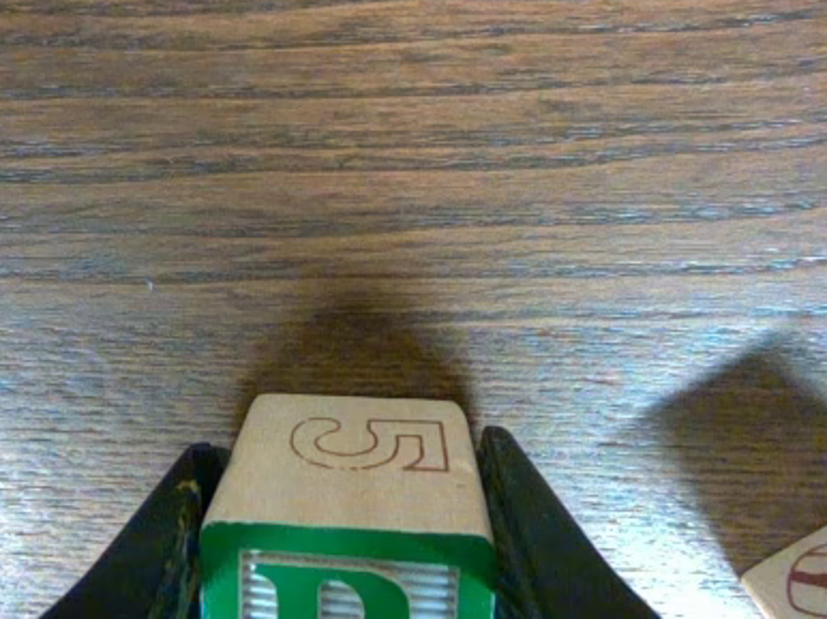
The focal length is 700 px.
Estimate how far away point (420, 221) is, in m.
0.095
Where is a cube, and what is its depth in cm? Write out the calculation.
Position in the image: (343, 534)
Edges: (211, 506), (485, 506)
Apparent size = 485 - 211 = 274 px
Actual size ~ 3.0 cm
Depth = focal length * actual size / apparent size = 700 * 3.0 / 274 = 7.7 cm
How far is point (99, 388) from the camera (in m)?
0.102
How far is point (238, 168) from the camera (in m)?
0.095
